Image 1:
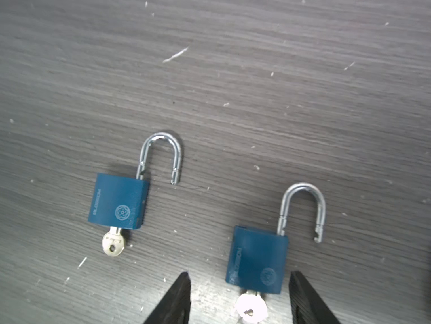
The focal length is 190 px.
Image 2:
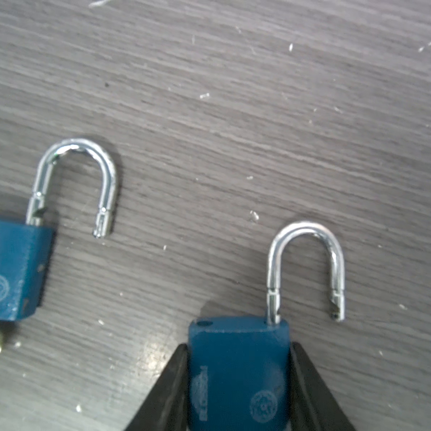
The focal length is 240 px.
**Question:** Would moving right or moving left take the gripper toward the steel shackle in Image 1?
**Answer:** Right.

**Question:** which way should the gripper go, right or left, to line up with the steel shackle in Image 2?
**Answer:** Right.

